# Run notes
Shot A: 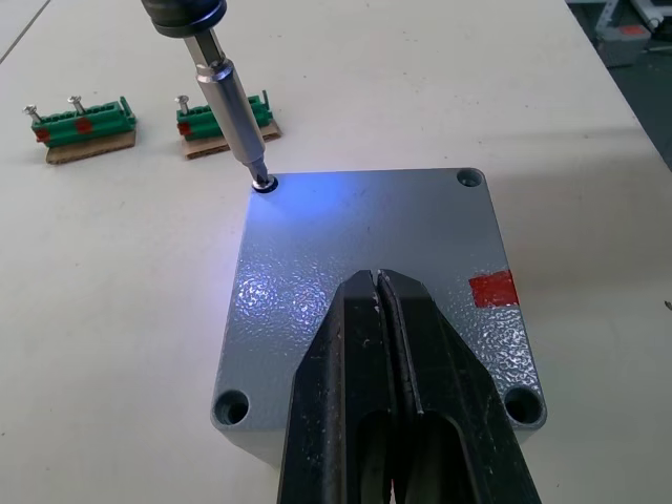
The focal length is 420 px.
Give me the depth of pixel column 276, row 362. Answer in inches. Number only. 3.8
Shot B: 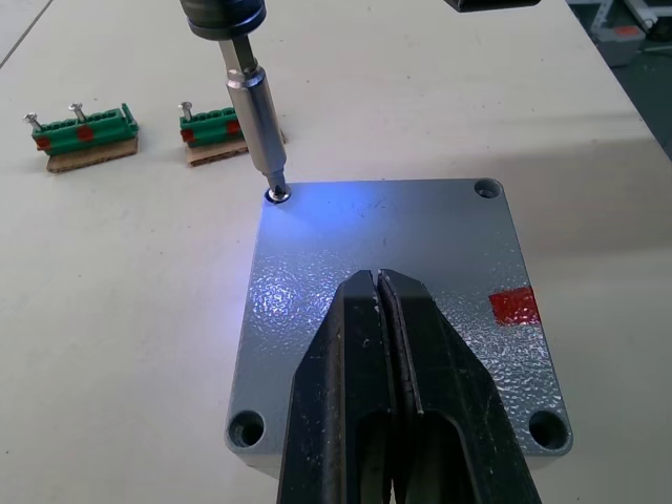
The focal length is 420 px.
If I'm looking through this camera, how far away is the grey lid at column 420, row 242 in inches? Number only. 4.6
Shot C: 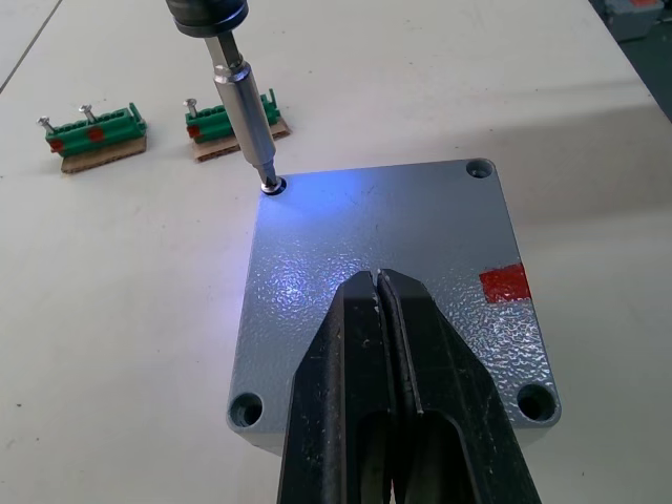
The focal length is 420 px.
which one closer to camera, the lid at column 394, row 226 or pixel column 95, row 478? lid at column 394, row 226
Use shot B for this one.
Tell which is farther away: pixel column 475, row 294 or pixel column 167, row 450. pixel column 167, row 450
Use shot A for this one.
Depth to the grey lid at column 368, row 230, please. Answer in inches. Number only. 4.6
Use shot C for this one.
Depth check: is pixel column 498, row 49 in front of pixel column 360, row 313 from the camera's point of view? no
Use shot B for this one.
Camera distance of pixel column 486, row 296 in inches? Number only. 4.2
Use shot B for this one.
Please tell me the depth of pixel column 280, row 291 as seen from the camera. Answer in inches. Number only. 4.3
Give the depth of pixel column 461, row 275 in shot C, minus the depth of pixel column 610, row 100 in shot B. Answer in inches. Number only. -5.0
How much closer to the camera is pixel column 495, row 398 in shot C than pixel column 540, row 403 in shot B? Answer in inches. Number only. 1.1
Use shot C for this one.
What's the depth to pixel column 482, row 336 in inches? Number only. 3.8
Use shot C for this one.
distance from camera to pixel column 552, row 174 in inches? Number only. 7.6
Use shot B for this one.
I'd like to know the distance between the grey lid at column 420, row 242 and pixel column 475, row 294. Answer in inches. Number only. 0.8
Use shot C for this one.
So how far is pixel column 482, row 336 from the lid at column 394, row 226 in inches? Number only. 1.5
